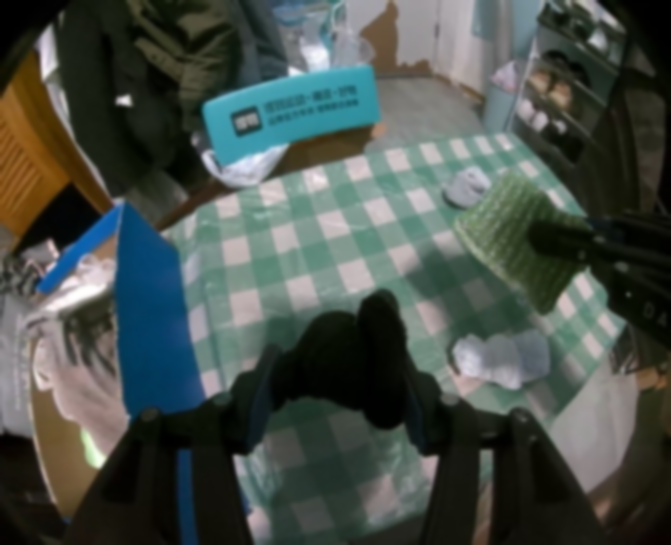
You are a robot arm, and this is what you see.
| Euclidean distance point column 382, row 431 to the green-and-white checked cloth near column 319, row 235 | 0.210 meters |
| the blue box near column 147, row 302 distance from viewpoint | 0.174 meters |
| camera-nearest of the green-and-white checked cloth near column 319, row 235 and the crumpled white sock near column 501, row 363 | the crumpled white sock |
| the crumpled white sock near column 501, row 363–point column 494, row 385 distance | 0.042 meters |
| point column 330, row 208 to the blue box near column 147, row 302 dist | 0.221 meters |
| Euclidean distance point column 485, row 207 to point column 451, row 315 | 0.142 meters |
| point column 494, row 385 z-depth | 0.196 meters |
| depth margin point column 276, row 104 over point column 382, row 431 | 0.185 meters |
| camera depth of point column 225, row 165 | 0.422 meters |
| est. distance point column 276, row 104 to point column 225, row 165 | 0.150 meters |
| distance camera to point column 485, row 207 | 0.126 meters |
